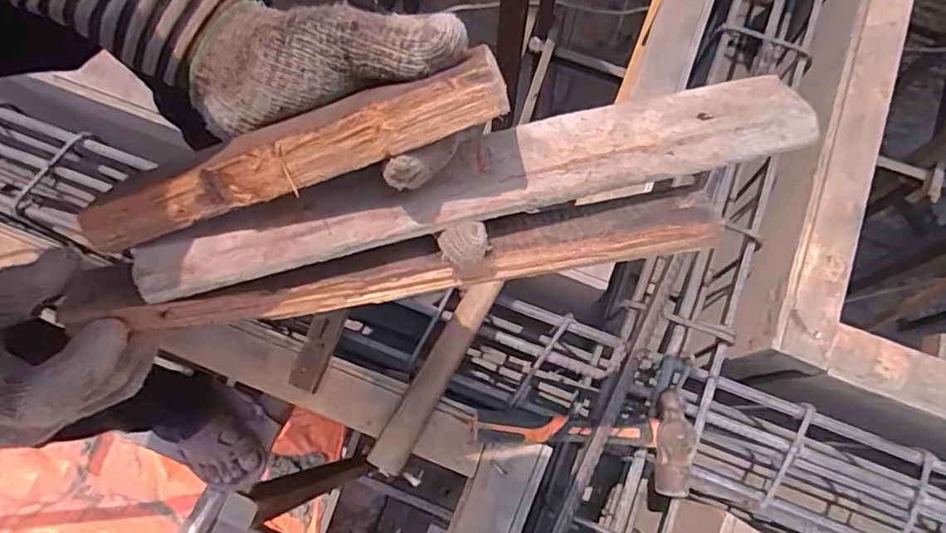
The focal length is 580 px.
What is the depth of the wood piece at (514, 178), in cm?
30.0
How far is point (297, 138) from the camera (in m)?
0.23
